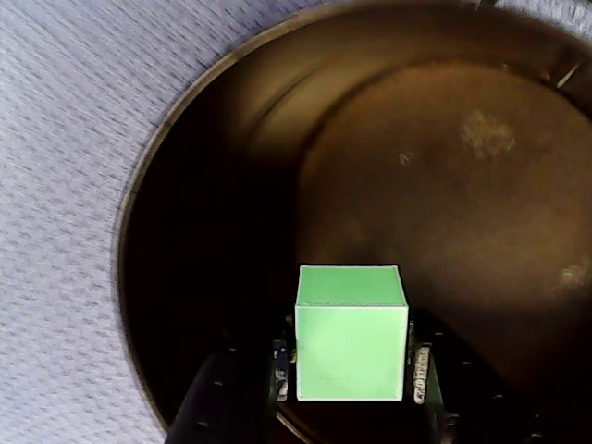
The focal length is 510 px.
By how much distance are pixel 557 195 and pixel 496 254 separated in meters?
0.035

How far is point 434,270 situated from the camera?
20.3 centimetres

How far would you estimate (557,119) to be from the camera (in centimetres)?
16.8

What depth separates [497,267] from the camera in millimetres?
193

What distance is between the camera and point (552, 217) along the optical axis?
0.587ft

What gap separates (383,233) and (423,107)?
5.4cm

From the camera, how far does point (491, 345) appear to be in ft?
0.662

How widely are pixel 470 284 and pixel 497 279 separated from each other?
0.011 metres

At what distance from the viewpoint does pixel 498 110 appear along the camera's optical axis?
6.93 inches

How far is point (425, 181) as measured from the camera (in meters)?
0.195

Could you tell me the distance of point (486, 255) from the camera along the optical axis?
0.635ft

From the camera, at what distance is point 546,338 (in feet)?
0.628

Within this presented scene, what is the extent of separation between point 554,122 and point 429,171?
54 mm

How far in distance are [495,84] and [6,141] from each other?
24.1 cm

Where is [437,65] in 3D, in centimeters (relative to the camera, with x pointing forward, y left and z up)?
(17.7, -3.9, 5.7)

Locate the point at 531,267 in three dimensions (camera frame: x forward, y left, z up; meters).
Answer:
(0.187, -0.079, -0.019)

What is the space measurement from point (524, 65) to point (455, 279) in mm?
90

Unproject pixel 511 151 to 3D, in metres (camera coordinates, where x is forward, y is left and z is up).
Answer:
(0.179, -0.067, 0.025)
